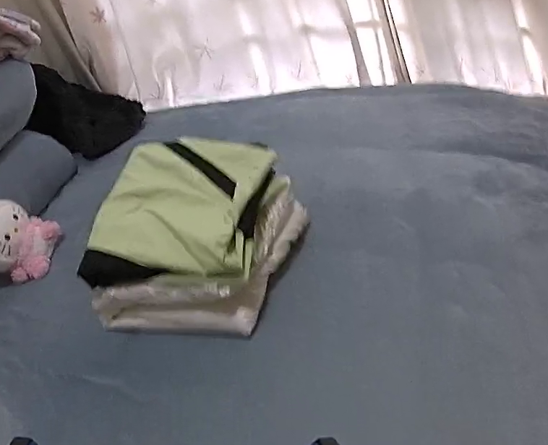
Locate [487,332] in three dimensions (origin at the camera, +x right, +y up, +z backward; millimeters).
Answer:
(303, -132, -554)

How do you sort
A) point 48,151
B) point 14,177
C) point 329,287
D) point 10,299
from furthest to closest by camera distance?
point 48,151 → point 14,177 → point 10,299 → point 329,287

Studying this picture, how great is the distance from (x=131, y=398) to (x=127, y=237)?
242 mm

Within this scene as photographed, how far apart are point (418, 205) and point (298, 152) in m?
0.34

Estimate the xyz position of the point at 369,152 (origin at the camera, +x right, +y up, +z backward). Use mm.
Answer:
(214, 160, -972)

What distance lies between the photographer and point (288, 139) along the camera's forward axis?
1092mm

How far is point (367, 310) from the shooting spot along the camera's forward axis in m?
0.62

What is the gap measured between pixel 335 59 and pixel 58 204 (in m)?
0.93

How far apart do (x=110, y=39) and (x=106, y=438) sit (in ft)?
4.36

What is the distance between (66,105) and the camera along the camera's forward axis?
4.320 feet

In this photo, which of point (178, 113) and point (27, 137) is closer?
point (27, 137)

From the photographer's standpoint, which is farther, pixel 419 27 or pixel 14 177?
pixel 419 27

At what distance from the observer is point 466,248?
68.7 centimetres

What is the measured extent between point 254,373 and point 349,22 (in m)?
1.09

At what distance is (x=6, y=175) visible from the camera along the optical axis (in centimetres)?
98.4

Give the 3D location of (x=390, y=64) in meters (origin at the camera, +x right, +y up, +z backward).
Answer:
(0.371, 0.496, -1.286)

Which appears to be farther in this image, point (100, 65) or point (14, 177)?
point (100, 65)

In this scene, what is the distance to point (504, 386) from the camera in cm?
48.2

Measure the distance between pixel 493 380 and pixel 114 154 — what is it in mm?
1156

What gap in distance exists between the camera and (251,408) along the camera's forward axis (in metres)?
0.52

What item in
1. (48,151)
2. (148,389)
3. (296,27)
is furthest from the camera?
(296,27)

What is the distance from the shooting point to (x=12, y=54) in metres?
1.01

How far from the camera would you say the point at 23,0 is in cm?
128.0
